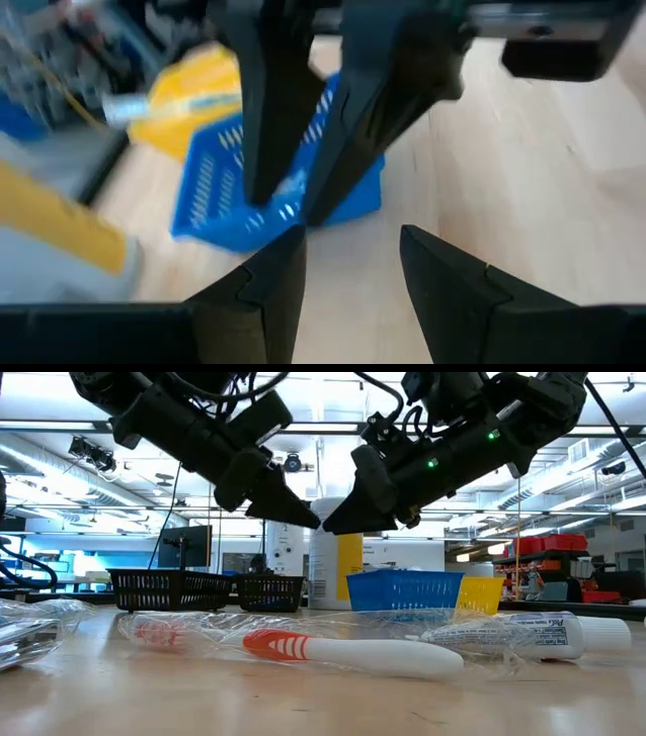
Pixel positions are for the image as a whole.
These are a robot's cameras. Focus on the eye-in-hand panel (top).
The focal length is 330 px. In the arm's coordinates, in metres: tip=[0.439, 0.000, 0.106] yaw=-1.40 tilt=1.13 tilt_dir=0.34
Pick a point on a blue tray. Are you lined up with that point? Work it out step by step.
Blue tray: pixel (242, 229)
Going straight down, the gripper lands at: (409, 341)
Gap right in the picture: about -0.097 m
Gap up in the picture: about 0.073 m
Picture right, in the arm's axes = (cos(yaw), sin(yaw)) = (cos(-1.40), sin(-1.40)) = (0.170, -0.985)
Picture up, in the arm's axes = (-sin(yaw), cos(yaw)) = (0.985, 0.170)
Move = gap right * picture right + gap up * picture up = -0.097 * (0.170, -0.985) + 0.073 * (0.985, 0.170) = (0.055, 0.108) m
New position = tip + move = (0.439, 0.000) + (0.055, 0.108) = (0.494, 0.108) m
Distance to move = sqrt(0.055^2 + 0.108^2) = 0.121 m
Lined up (within 0.02 m)? 0.121 >= 0.02, so no
